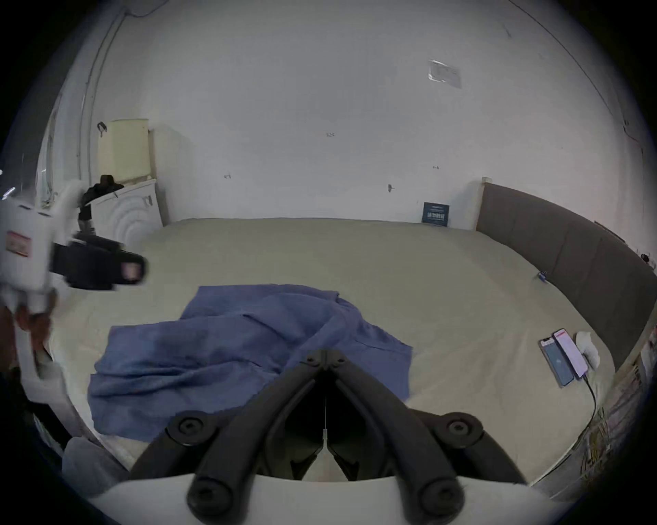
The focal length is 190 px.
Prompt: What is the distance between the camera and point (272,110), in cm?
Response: about 83.3 centimetres

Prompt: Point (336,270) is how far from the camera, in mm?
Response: about 542 millimetres

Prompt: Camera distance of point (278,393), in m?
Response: about 0.064 metres

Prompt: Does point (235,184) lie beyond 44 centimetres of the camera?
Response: yes

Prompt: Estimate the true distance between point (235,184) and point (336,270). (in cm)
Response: about 92.8 centimetres

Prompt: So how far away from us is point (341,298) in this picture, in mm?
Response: about 418 millimetres

